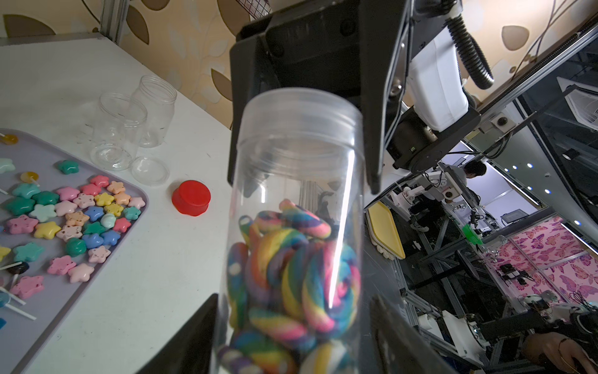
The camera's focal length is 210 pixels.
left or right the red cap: Left.
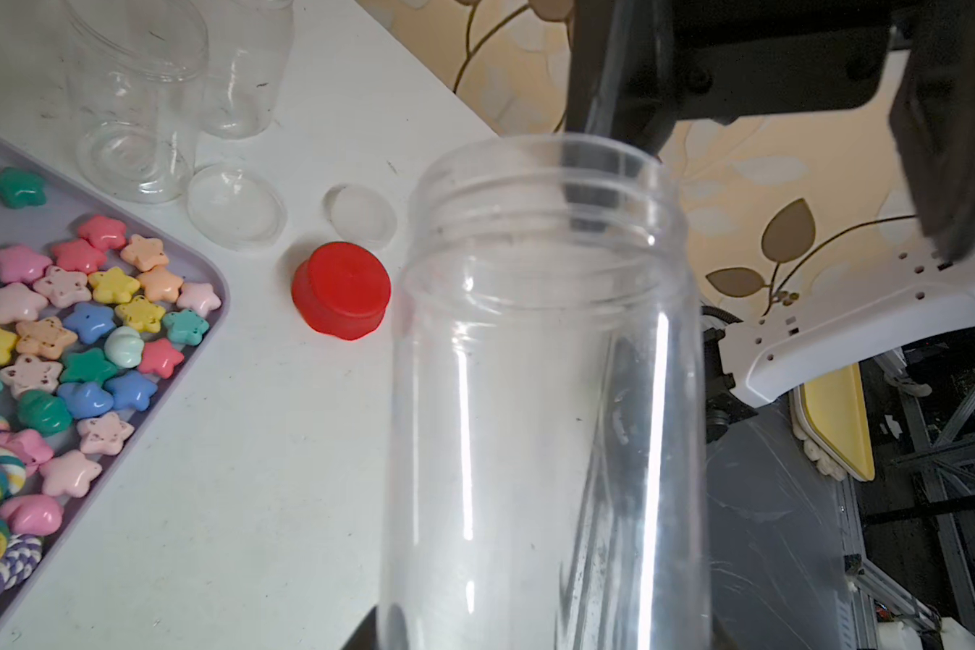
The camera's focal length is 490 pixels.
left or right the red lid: Left.
